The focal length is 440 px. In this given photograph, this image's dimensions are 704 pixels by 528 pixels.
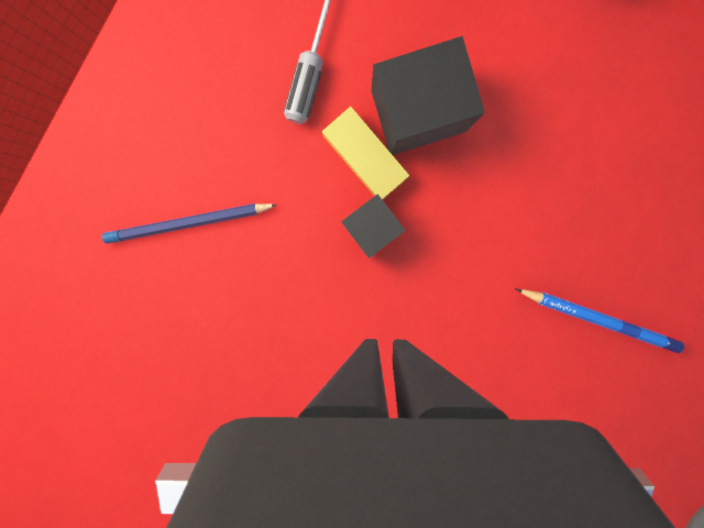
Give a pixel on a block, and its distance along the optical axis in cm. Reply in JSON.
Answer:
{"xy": [373, 226], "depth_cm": 29.0}

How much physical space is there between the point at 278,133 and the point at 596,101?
0.23 metres

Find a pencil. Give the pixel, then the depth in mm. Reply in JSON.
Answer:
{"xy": [184, 222], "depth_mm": 314}

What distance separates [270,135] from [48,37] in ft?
1.67

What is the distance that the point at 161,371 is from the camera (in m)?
0.33

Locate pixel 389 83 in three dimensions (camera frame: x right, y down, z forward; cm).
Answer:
(2.3, -10.9, 26.8)

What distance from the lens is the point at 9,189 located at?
688 millimetres

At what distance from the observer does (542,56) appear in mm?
312

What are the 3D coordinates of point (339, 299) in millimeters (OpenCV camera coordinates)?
(-9, 26, 323)

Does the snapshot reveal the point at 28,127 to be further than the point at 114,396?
Yes

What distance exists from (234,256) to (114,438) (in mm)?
164

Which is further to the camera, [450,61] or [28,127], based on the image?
[28,127]

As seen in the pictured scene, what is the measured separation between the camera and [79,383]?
1.081 ft

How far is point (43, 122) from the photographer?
678 millimetres

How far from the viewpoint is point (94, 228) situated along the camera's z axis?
1.061ft

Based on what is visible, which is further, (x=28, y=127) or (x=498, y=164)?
(x=28, y=127)

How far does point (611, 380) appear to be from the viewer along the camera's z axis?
0.32 meters

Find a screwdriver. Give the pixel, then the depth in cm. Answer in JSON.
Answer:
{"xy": [306, 78], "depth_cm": 29.8}

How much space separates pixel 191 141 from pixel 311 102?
91 millimetres

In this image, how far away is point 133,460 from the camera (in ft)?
1.09
